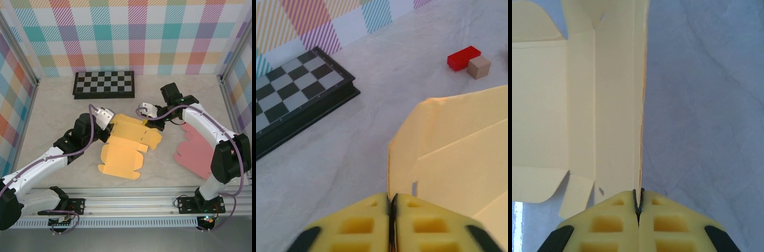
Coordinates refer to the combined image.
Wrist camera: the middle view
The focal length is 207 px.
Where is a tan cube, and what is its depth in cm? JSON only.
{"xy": [479, 67], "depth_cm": 39.2}
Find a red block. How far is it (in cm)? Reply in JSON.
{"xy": [464, 57], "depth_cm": 42.7}
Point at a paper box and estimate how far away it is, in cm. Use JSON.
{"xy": [472, 141], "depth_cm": 15.0}
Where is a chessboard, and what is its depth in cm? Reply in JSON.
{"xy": [278, 100], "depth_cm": 40.2}
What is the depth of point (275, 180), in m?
0.343
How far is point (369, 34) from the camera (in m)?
0.580
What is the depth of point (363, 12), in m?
0.535
